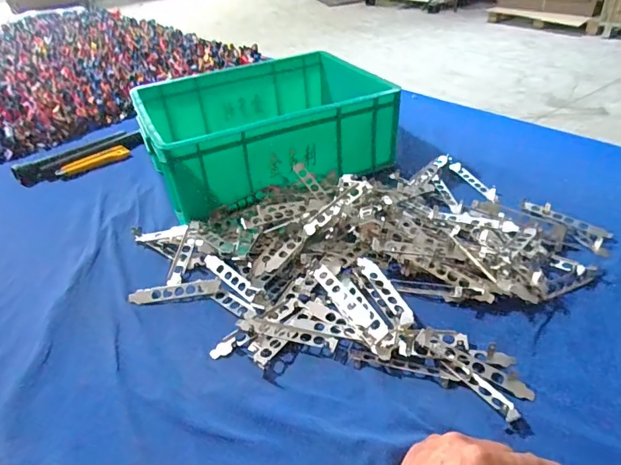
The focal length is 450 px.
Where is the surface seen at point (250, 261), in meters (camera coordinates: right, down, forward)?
(-0.084, 0.041, 0.626)

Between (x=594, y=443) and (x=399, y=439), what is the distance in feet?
0.56

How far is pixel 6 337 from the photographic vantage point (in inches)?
21.86

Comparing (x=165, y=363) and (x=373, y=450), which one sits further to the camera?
(x=165, y=363)

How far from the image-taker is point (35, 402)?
0.47 m

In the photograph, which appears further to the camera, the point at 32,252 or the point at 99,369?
the point at 32,252

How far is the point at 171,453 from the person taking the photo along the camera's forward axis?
413 mm

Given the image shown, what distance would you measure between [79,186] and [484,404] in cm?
78.4

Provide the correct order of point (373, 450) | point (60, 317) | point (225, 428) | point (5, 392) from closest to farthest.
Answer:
point (373, 450) → point (225, 428) → point (5, 392) → point (60, 317)

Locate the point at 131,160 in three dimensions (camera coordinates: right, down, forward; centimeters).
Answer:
(-37.3, -14.9, 93.2)

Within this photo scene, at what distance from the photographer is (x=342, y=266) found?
58.6 cm

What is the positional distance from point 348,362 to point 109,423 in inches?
9.69

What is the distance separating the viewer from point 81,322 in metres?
0.55

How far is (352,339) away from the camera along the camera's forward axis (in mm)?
492

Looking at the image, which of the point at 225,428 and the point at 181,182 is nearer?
the point at 225,428

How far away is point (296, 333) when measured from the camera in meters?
0.50

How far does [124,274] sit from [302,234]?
260mm

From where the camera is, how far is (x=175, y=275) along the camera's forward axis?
1.994ft

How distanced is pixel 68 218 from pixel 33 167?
8.59 inches

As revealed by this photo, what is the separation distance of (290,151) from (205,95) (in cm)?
28.8

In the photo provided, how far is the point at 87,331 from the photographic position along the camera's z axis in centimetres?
54.3

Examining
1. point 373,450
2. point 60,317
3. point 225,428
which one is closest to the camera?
point 373,450

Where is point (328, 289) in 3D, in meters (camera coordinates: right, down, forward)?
(0.022, 0.070, 0.552)
